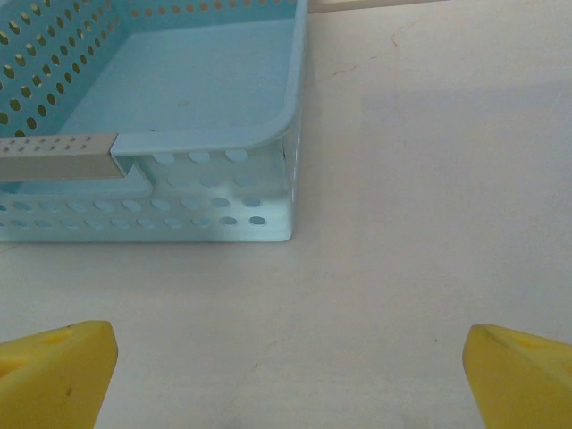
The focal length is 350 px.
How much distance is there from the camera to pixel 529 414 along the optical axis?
0.07 metres

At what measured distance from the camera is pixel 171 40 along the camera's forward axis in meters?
0.34

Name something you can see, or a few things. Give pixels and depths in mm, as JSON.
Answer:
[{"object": "blue basket", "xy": [223, 143], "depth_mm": 119}]

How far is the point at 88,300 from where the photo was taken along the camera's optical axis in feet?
0.59

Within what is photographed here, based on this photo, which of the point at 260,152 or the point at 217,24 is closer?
the point at 260,152

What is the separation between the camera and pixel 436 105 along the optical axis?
0.25 m

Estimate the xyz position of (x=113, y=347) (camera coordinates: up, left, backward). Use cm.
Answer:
(-3.6, 4.7, -9.5)

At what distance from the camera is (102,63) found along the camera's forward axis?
32.4cm

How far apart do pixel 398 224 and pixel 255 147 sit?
0.10 metres

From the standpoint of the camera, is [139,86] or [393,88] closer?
[393,88]

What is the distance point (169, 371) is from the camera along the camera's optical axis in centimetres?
15.4

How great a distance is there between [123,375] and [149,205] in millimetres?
77

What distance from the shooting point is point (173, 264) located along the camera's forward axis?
18.8 centimetres

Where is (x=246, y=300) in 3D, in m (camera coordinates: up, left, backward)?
(-0.042, 0.018, -0.170)

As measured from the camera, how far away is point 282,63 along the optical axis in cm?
29.2

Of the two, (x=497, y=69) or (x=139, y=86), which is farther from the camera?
(x=139, y=86)

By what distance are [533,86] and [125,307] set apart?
0.30 metres

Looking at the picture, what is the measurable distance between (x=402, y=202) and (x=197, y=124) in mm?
154
